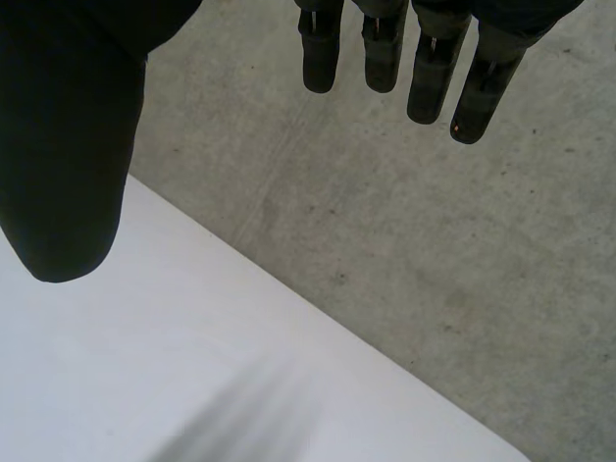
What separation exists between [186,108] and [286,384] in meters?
0.571

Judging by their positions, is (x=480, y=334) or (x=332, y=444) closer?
(x=332, y=444)

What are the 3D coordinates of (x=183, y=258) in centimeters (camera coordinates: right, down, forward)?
(-19.6, 4.4, 61.0)

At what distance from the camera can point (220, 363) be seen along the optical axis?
434mm

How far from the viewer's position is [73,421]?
0.944ft

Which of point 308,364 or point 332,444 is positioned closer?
point 332,444

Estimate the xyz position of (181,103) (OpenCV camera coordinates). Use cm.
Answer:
(-25.4, -25.7, 77.3)

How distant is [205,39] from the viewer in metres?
0.745

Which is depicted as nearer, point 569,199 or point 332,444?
point 332,444

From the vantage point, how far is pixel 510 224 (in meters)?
0.619

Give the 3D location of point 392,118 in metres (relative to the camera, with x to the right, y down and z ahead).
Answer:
(0.144, -0.192, 0.656)

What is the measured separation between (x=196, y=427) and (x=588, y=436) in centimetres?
62.9

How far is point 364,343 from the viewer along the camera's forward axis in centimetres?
69.5

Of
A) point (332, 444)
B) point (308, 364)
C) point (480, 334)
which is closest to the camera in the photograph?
point (332, 444)

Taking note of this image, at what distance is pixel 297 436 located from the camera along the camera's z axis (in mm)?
396

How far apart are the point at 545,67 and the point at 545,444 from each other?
23.78 inches

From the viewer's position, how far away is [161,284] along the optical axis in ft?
1.669

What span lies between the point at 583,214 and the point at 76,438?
68.9 centimetres

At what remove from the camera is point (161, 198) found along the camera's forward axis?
31.28 inches

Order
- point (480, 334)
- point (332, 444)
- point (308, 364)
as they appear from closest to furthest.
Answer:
point (332, 444)
point (308, 364)
point (480, 334)

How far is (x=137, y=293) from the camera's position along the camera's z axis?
1.522 feet

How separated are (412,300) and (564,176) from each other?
0.307 m

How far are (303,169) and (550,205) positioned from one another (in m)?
0.408
